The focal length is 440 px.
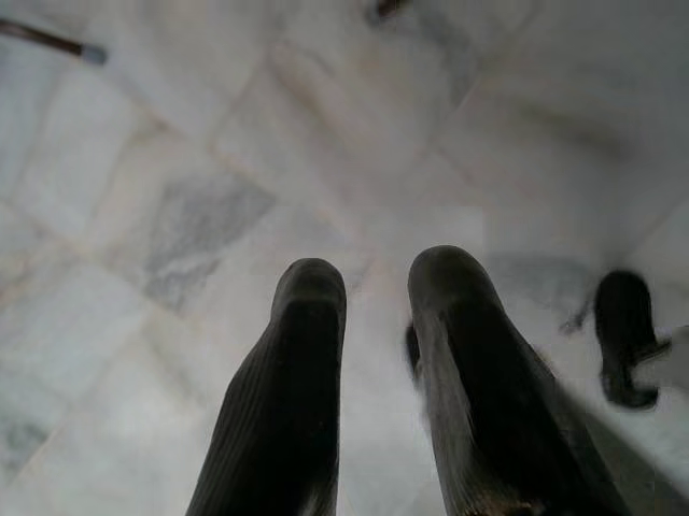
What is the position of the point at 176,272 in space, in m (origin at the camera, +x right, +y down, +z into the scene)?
(-0.277, 0.016, 0.685)

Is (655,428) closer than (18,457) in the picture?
Yes

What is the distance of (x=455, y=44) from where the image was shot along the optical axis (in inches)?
24.51

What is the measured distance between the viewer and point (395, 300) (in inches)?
25.51

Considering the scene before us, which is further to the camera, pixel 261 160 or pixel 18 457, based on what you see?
pixel 18 457

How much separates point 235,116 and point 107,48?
0.784ft

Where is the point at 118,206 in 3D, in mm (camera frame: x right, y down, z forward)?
(-371, -89, 688)

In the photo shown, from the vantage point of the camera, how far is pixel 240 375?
82 mm

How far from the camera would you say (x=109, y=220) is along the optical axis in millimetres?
692

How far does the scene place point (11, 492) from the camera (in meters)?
0.75

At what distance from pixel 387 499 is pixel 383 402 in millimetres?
152

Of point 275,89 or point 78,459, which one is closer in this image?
point 275,89

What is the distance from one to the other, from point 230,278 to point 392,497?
0.42m

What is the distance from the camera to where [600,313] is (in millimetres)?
614

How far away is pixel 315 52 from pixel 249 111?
0.434 feet

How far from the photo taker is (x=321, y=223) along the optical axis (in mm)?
653

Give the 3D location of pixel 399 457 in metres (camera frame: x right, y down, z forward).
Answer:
(0.073, 0.296, 0.662)

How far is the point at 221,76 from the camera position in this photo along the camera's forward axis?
656 mm

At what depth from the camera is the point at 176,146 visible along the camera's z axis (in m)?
0.67

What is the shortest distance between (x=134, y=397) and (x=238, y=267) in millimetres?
281

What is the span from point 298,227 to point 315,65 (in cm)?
24.3
